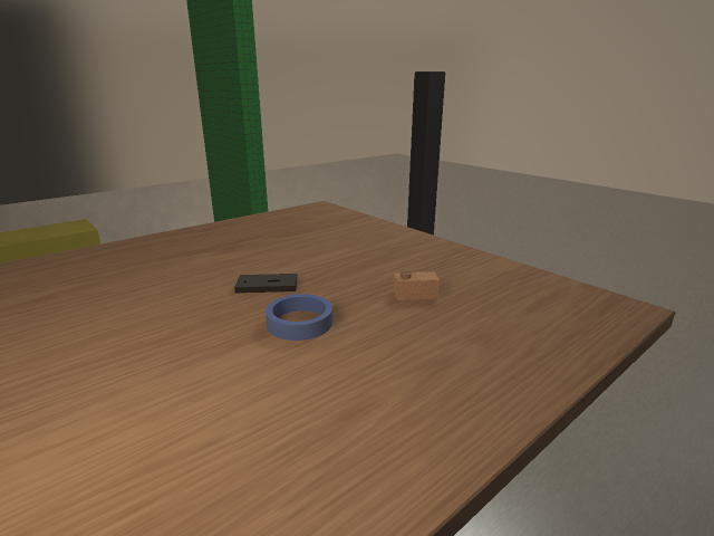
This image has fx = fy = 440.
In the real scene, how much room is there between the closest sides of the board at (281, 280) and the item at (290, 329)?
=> 6.1 cm.
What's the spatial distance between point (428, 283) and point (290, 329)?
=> 23.9 cm.
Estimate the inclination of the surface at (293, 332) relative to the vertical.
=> 0 deg.
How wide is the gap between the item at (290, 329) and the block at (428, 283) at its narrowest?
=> 11.7 cm.
